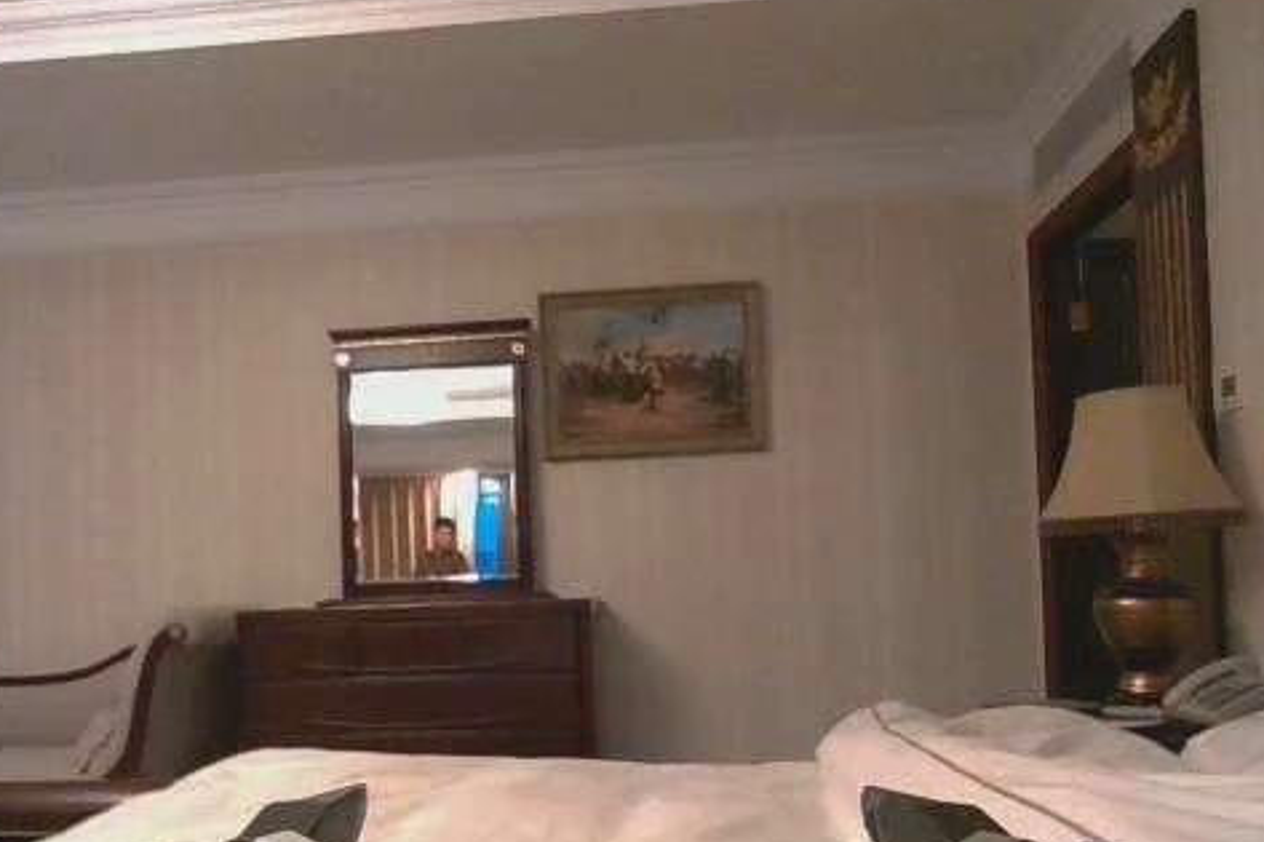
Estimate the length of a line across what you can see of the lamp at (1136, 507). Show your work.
Real size ~ 55.5 cm
Opposite edges: (1084, 396), (1194, 631)
Size in the image = sqrt((1194 - 1084)**2 + (631 - 396)**2) = 259 px
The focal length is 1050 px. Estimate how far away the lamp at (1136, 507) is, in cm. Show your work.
Distance from the camera = focal length * real size / size in the image = 1050 * 55.5 / 259 = 225.0 cm
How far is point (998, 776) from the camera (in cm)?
102.0
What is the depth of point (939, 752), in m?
1.191
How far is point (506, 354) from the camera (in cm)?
358.5
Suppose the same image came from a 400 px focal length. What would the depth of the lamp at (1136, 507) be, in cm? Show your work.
Distance from the camera = focal length * real size / size in the image = 400 * 55.5 / 259 = 85.7 cm
